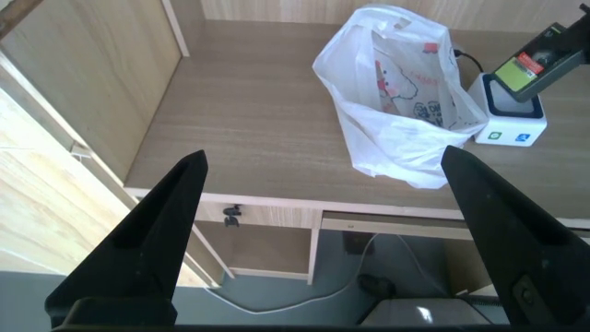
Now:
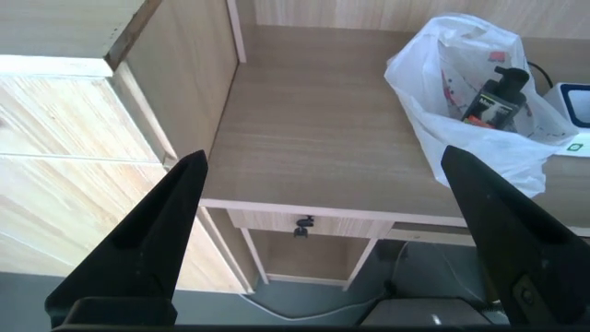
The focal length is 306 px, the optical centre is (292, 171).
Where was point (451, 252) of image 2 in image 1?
[417, 245]
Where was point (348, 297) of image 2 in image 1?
[312, 290]
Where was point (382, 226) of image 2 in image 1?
[312, 215]
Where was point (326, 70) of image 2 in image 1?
[267, 63]
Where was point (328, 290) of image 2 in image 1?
[293, 284]
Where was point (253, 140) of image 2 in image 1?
[184, 132]
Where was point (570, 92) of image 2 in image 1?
[490, 82]
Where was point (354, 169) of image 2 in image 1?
[280, 158]
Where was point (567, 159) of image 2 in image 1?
[489, 147]
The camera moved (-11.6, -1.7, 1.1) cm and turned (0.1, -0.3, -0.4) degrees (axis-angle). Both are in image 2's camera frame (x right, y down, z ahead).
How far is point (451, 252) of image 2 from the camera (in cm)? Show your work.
In image 1: (417, 245)
Lens distortion: small
Without the rotation = (417, 245) rotated by (-0.1, 0.3, 0.4) degrees = (418, 247)
Shift in x = 418 - 451 = -33 px
Pixels from centre = 418 - 292 = 126 px
Depth = (focal length * move right - pixels from centre * move ahead) / shift = (306 * (-11.6) - 126 * 1.1) / (-33) = (-3549.6 - 138.6) / (-33) = -3688.2 / (-33) = 111.8 cm
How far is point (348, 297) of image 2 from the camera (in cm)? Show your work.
In image 1: (312, 290)
Lens distortion: small
Without the rotation = (312, 290) rotated by (-0.1, 0.3, 0.4) degrees = (313, 291)
Shift in x = 313 - 348 = -35 px
Pixels from centre = 313 - 292 = 21 px
Depth = (focal length * move right - pixels from centre * move ahead) / shift = (306 * (-11.6) - 21 * 1.1) / (-35) = (-3549.6 - 23.1) / (-35) = -3572.7 / (-35) = 102.1 cm
